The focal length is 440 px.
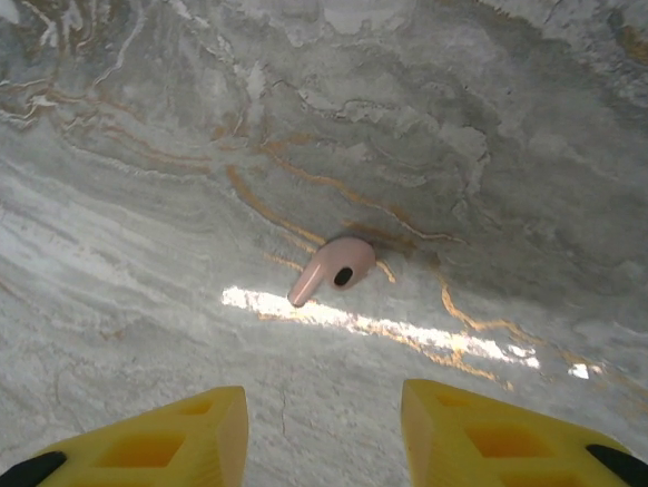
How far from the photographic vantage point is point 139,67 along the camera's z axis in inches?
5.32

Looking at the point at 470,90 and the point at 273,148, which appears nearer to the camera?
the point at 470,90

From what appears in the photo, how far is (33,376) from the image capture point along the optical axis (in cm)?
19.7

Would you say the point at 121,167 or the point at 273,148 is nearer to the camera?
the point at 273,148

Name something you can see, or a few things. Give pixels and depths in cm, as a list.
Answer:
- tabletop (128, 193): 15.0 cm
- loose earbud (333, 268): 11.7 cm

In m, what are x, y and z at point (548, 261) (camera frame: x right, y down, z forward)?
(0.058, 0.005, 0.112)

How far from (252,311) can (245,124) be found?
61 mm

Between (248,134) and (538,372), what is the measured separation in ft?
0.350

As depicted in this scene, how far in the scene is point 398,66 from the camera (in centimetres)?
11.1

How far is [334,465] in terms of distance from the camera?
15.3 cm

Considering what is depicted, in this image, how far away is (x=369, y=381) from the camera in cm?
13.9

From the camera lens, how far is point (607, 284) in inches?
4.27

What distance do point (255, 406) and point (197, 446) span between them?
0.096 meters

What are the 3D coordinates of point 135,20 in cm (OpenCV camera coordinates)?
(-5.8, -6.9, 13.1)

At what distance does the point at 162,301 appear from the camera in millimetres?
158

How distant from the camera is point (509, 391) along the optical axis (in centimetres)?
12.4

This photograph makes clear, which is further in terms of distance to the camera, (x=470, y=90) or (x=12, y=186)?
(x=12, y=186)

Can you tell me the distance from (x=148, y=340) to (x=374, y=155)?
4.41 inches
